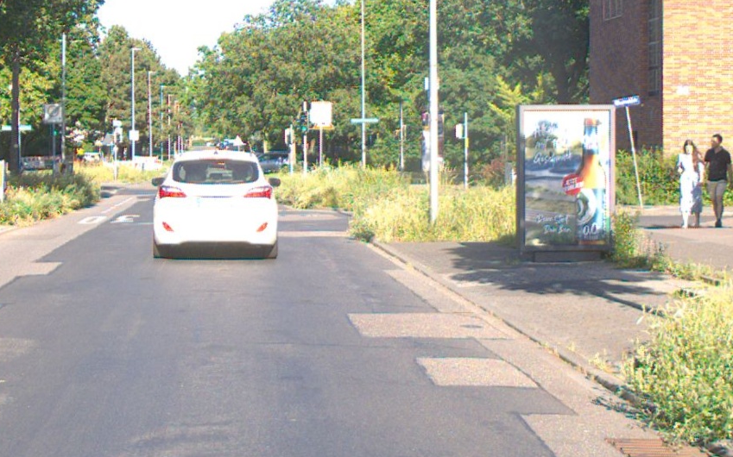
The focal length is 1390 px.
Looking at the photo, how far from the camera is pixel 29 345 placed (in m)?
10.9

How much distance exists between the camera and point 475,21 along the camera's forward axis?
6036cm

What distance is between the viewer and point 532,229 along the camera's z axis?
1879 centimetres

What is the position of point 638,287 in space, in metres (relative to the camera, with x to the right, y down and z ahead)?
(2.90, 0.60, 15.22)

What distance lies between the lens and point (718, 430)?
7.91 meters

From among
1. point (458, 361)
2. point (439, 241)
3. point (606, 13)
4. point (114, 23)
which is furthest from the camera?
point (114, 23)

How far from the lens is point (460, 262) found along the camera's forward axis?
743 inches

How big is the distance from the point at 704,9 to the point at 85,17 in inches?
749

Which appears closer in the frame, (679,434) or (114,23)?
(679,434)

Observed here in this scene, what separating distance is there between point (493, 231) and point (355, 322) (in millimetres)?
10811

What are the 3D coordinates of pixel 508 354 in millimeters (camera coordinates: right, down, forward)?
(1113, 943, 11128)

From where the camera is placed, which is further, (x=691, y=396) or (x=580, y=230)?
(x=580, y=230)

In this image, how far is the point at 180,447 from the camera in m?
7.45

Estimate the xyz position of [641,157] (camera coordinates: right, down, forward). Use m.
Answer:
(7.46, -1.88, 38.49)

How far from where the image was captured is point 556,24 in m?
57.3

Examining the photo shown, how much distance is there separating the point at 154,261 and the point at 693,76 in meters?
27.5

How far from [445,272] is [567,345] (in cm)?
652

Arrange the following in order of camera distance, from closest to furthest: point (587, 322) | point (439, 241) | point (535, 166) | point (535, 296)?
point (587, 322)
point (535, 296)
point (535, 166)
point (439, 241)

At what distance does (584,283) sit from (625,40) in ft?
104

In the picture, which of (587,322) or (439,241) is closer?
(587,322)

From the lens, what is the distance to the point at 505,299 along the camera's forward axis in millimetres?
14740

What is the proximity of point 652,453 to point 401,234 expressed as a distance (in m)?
16.3

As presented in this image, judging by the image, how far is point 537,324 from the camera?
41.7ft
